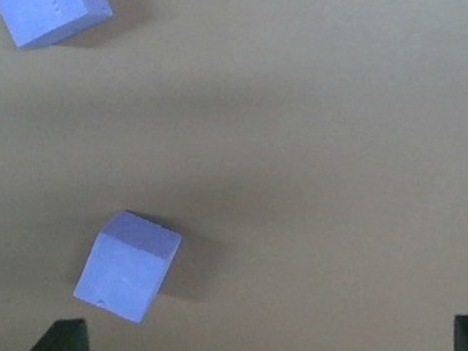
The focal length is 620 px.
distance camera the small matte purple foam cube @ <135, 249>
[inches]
The camera is separated from the small matte purple foam cube @ <135, 249> by 19.2 inches.
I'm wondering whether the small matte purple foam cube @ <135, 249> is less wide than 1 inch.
No.
